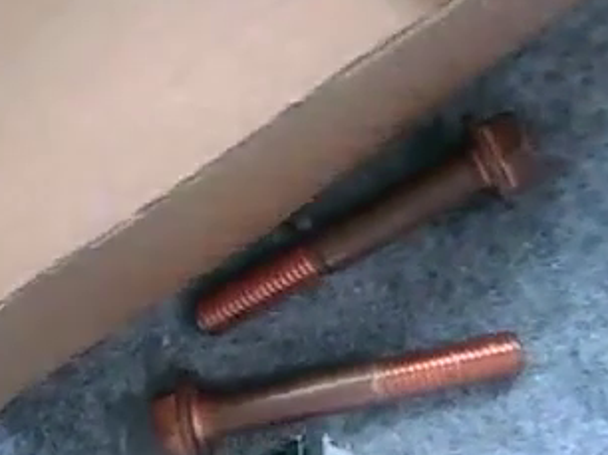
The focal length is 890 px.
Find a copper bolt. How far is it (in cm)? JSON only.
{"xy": [191, 418], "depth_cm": 17.7}
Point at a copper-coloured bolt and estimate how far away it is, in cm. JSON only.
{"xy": [497, 161], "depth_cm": 16.5}
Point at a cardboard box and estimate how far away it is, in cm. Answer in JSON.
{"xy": [24, 86], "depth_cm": 19.2}
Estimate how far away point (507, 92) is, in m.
0.18
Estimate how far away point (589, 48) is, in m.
0.18
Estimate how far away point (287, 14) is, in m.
0.18
